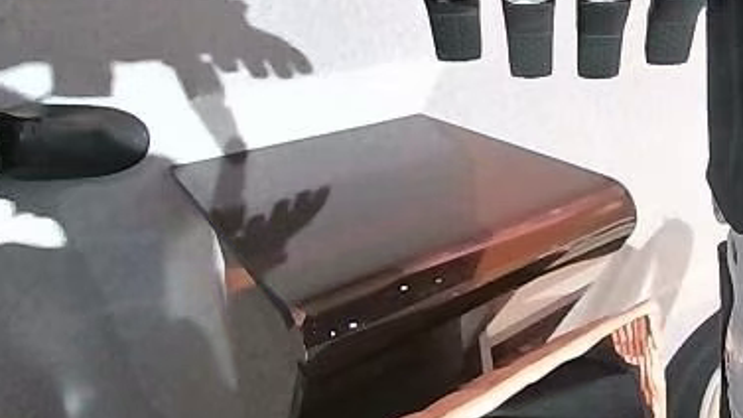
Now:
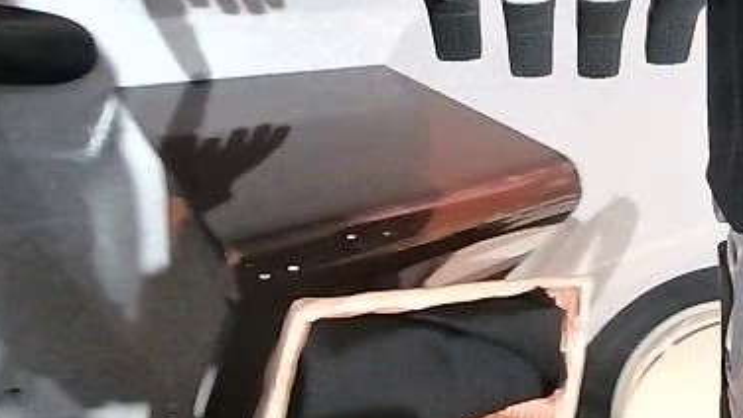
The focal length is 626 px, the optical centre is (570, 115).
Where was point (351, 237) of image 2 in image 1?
[405, 288]
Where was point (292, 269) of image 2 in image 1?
[353, 326]
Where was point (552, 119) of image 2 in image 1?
[595, 147]
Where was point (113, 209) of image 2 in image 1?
[177, 288]
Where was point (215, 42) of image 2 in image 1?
[253, 112]
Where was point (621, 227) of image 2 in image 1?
[677, 250]
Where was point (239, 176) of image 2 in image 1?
[291, 238]
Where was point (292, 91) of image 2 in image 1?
[336, 150]
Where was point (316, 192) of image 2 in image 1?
[368, 245]
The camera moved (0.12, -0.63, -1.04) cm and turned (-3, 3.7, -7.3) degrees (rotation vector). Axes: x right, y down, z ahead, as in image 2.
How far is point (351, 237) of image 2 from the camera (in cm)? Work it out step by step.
Same point in image 1: (405, 288)
Lens distortion: small
Corrected for the turn = (405, 288) rotated by (3, -3.7, 7.3) degrees = (344, 231)
Parallax in x = 344 − 351 = -7 px, too small to triangulate
Depth by eye ≈ 38.8 cm
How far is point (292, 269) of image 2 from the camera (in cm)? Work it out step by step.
Same point in image 1: (353, 326)
Lens distortion: small
Corrected for the turn = (353, 326) rotated by (3, -3.7, 7.3) degrees = (287, 263)
Parallax in y = 263 − 269 = -6 px, too small to triangulate
Depth by eye ≈ 36.0 cm
